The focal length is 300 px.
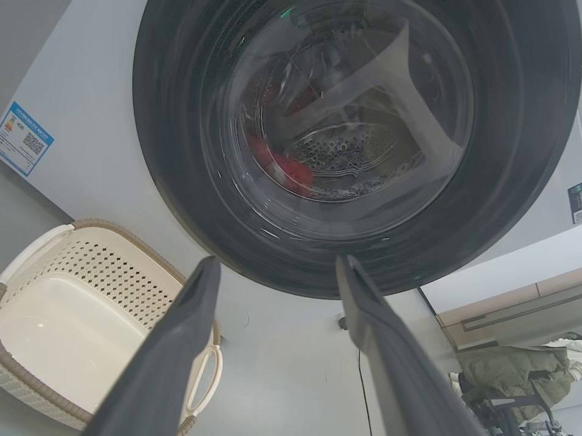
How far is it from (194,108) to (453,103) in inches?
11.34

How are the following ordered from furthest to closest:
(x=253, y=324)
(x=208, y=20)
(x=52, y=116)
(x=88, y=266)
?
(x=253, y=324) > (x=88, y=266) > (x=52, y=116) > (x=208, y=20)

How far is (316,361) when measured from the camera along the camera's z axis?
3.134ft

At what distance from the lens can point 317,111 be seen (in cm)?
40.6

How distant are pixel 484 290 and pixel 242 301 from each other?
3614mm

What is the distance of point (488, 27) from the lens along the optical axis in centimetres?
28.3

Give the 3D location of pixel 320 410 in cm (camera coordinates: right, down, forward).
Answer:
(8.9, 57.9, 84.9)

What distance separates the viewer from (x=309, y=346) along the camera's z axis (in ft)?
3.18

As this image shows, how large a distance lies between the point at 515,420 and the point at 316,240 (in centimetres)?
238.5

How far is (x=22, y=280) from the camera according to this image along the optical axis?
1.048 ft

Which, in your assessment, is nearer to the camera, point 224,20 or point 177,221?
point 224,20

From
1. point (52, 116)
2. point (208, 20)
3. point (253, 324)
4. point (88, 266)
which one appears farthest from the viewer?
point (253, 324)

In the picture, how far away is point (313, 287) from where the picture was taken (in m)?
0.43

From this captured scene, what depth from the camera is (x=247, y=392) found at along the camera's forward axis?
641 mm

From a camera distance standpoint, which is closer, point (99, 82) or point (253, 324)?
point (99, 82)

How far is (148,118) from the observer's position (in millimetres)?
322

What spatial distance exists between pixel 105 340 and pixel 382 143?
510 mm

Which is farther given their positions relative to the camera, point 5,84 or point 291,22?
point 5,84

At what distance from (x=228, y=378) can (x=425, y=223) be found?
0.51 m

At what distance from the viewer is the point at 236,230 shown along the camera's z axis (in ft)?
1.31

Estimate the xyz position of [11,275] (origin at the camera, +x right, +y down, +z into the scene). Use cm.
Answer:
(-26.1, 5.3, 25.1)

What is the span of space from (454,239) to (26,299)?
57.3 cm

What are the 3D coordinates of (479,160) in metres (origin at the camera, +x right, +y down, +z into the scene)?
(0.214, -0.065, 0.346)
